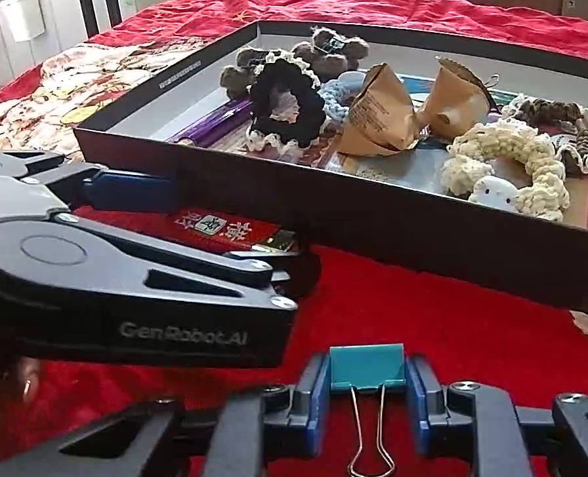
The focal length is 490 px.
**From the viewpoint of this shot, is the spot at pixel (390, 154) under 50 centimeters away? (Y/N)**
Y

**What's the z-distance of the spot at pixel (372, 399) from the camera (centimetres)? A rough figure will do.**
Approximately 15 centimeters

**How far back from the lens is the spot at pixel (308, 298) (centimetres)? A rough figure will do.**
Approximately 21 centimeters

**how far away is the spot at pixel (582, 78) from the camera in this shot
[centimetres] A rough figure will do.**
Approximately 30 centimeters

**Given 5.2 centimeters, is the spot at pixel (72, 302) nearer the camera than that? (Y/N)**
N

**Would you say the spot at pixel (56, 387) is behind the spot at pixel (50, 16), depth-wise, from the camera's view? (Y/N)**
N

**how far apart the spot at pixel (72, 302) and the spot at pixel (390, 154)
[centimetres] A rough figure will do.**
Approximately 19 centimeters

